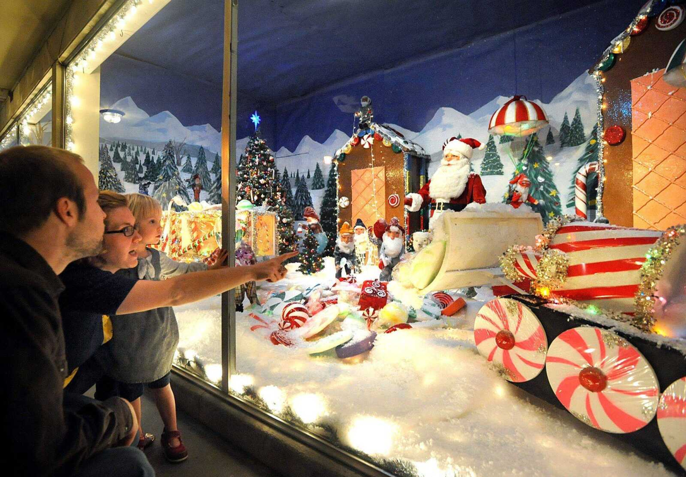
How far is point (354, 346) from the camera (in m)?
2.297
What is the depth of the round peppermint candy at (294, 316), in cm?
286.7
